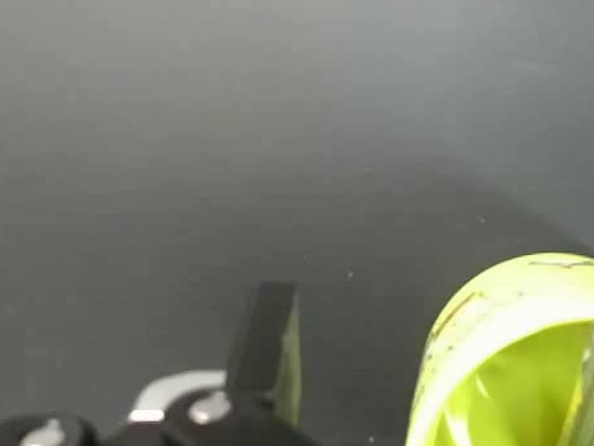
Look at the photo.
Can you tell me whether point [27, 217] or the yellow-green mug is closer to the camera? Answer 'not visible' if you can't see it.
yellow-green mug
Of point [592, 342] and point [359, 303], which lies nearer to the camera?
point [592, 342]
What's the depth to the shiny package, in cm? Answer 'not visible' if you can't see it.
not visible
